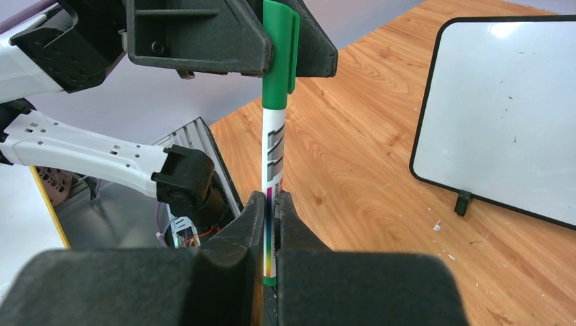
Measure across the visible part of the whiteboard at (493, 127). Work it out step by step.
Actual size ~ 21.4 cm
Edges: (493, 17), (493, 202)
Size in the image = 202 - 17 = 185 px
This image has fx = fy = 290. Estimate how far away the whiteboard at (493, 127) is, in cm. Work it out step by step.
Depth = focal length * actual size / size in the image = 290 * 21.4 / 185 = 33.5 cm
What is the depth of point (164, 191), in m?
0.399
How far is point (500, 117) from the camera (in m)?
0.331
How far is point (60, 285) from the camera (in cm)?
3.1
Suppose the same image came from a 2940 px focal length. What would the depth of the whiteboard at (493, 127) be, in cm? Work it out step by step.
Depth = focal length * actual size / size in the image = 2940 * 21.4 / 185 = 340.1 cm
